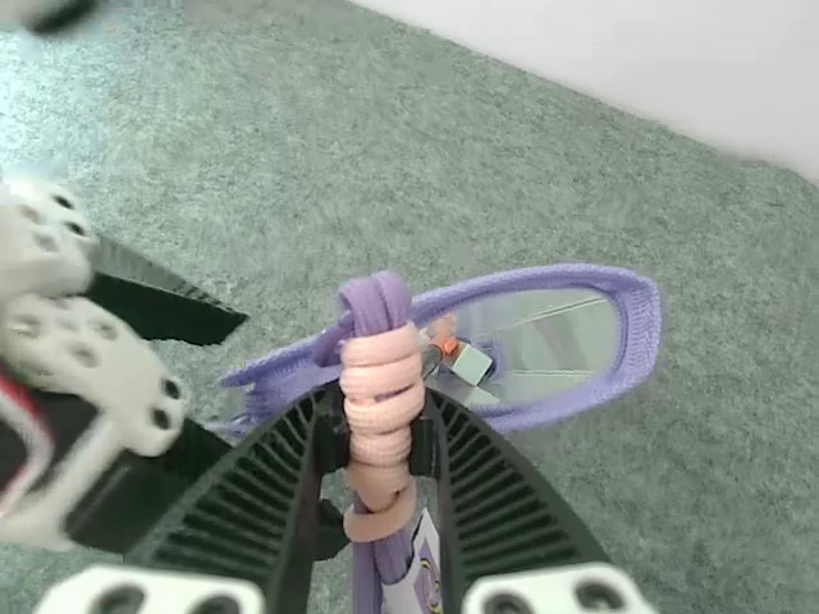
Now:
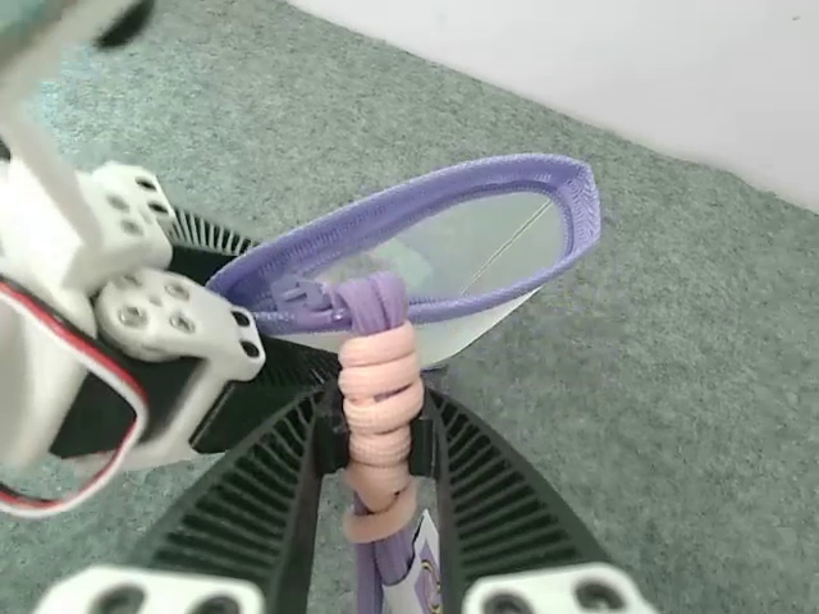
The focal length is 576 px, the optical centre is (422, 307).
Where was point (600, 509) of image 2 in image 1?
[646, 528]
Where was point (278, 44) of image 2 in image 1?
[320, 34]
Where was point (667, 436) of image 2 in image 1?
[718, 452]
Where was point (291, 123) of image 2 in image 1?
[332, 117]
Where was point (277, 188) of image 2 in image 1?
[317, 185]
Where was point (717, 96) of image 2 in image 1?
[781, 90]
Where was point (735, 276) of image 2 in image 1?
[795, 282]
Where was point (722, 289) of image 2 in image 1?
[781, 296]
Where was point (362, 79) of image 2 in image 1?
[406, 70]
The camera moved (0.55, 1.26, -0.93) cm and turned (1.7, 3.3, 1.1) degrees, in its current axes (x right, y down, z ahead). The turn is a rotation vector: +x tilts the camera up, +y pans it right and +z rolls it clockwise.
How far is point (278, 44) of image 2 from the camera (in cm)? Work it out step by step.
Same point in image 1: (320, 34)
Lens distortion: small
With the camera's turn undone = (320, 34) rotated by (-1.7, -3.3, -1.1) degrees = (282, 54)
Disparity in y = 54 − 44 = 10 px
Pixels from centre = 54 − 307 = -253 px
Depth = (focal length × move down − pixels from centre × move ahead) ÷ disparity = (576 × 1.26 − (-253) × (-0.93)) ÷ 10 = (725.76 − 235.29) ÷ 10 = 490.47 ÷ 10 = 49.0 cm
